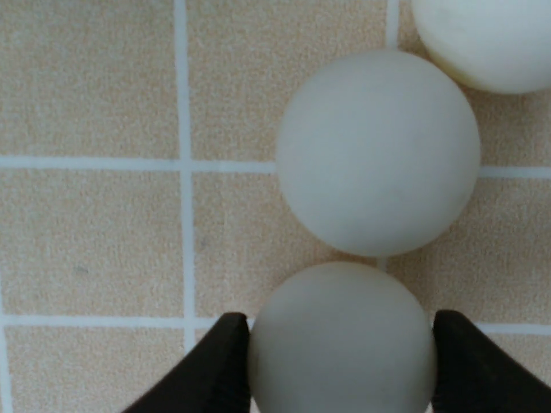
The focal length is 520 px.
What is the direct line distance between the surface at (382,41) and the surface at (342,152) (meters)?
0.044 meters
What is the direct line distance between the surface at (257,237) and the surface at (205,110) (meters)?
0.033 meters
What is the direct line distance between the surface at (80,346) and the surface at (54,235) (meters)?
0.029 meters
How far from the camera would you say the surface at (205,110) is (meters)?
0.125 meters
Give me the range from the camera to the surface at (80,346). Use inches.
5.4 inches
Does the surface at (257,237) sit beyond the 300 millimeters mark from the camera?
no
